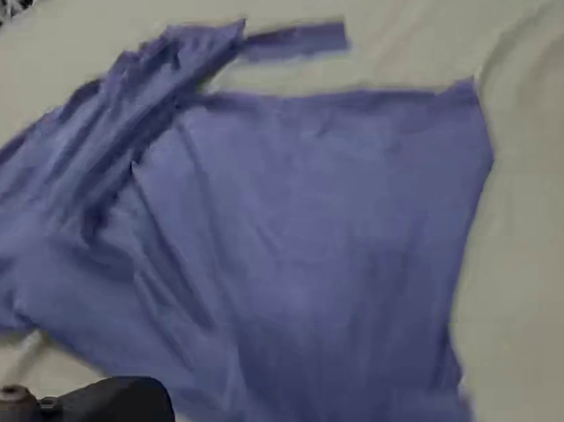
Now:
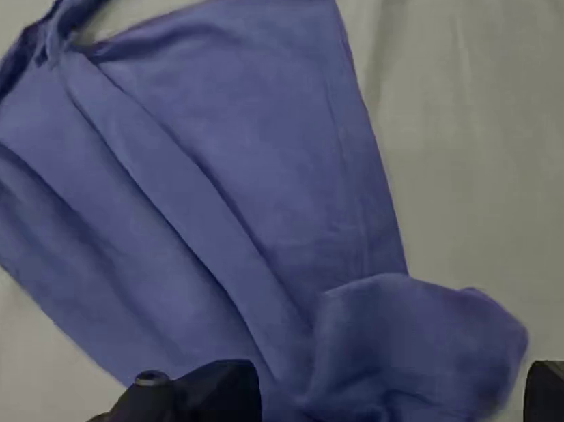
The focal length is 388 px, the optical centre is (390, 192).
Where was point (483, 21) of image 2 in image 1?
[546, 137]
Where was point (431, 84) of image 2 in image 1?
[511, 181]
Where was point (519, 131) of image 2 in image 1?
out of view
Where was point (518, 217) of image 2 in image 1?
out of view
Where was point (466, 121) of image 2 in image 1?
[534, 210]
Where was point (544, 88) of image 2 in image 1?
out of view
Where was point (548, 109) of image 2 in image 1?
out of view
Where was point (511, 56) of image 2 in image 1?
out of view
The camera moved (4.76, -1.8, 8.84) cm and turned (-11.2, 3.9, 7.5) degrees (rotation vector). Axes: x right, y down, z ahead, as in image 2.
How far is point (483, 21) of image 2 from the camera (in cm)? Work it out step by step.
Match in image 1: (546, 137)
Lens distortion: too large to triangulate
Estimated depth ≈ 24.4 cm
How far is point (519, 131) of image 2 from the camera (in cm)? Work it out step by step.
Match in image 1: out of view, so can't triangulate
Estimated depth ≈ 18.9 cm
